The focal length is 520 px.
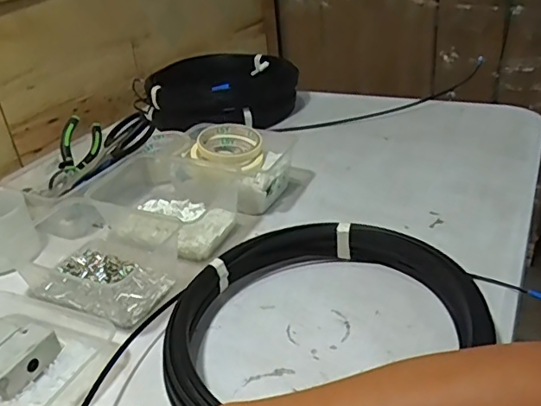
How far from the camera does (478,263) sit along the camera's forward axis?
56.8cm

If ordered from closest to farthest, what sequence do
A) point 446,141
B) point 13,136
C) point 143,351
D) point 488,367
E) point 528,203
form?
point 488,367 → point 143,351 → point 528,203 → point 446,141 → point 13,136

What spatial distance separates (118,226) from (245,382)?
286 mm

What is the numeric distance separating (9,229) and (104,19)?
0.641 meters

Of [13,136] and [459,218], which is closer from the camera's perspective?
[459,218]

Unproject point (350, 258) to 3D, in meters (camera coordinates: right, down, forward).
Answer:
(0.088, 0.061, 0.573)

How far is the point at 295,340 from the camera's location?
0.487 m

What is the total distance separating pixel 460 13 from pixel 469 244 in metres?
0.935

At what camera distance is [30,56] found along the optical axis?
0.959 meters

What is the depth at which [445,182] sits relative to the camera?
27.75 inches

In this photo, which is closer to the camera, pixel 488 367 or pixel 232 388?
pixel 488 367

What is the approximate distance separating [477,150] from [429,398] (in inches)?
21.33

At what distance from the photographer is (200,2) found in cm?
136.4

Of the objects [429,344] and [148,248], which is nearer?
[429,344]

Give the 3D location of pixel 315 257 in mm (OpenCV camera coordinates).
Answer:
(49, 61, 577)

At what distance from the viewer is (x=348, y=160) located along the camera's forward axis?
2.595 feet

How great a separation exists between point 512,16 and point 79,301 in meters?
1.265

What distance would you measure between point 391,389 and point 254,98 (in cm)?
70.7

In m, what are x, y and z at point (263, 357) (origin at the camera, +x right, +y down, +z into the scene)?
(-0.007, 0.140, 0.472)

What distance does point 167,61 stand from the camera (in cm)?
129.7

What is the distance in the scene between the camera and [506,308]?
0.489 m

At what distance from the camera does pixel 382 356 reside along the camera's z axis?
1.505ft

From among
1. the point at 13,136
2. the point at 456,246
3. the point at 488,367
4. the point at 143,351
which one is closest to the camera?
the point at 488,367
